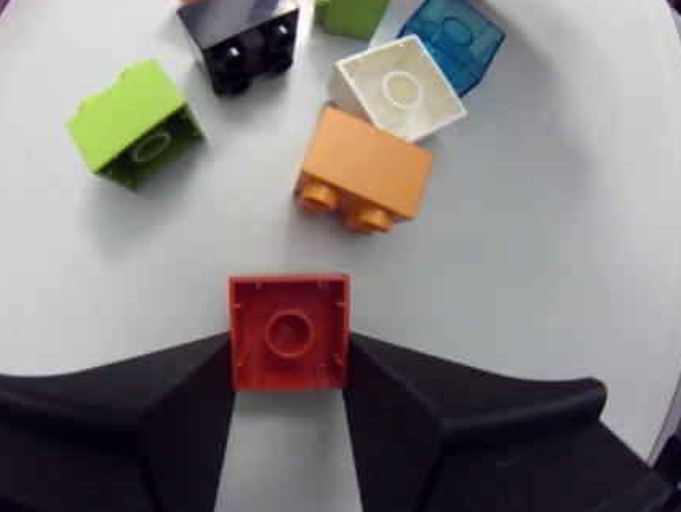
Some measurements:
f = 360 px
I'd like to know the width of the red brick @ 290,328. I need it in inches. About 1.2in.
Please estimate how far the orange brick @ 363,165 lies from the red brick @ 290,328. I need it in inches. About 1.8in.
Find the depth of the orange brick @ 363,165. I need it in inches. About 3.4in.
Checking: how far is the red brick @ 290,328 from my camera right now (inches)? About 3.5in.
